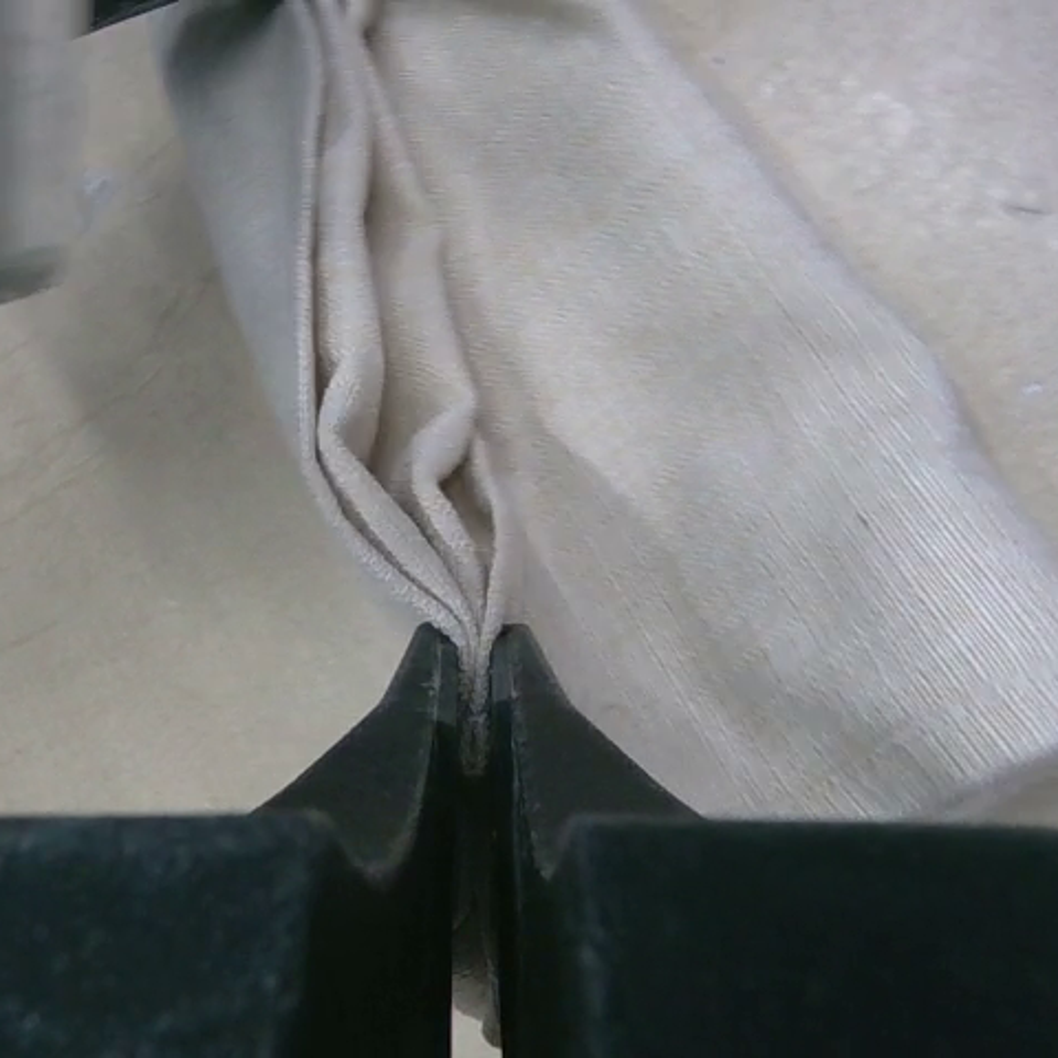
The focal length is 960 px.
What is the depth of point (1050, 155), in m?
0.15
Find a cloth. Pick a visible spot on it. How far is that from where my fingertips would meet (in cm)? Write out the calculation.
Where the fingertips would meet: pixel (477, 643), depth ≈ 15.0 cm
Cloth: pixel (635, 441), depth ≈ 17.3 cm
Ahead = object depth − fingertip depth = 17.3 − 15.0 = 2.3 cm
Right of the fingertips ≈ 2.8 cm
Down from the fingertips ≈ -3.4 cm
Total distance = √(ahead² + right² + down²) = √(2.3² + 2.8² + (-3.4)²) = 5.0 cm
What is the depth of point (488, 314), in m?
0.19
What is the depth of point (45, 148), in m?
0.09
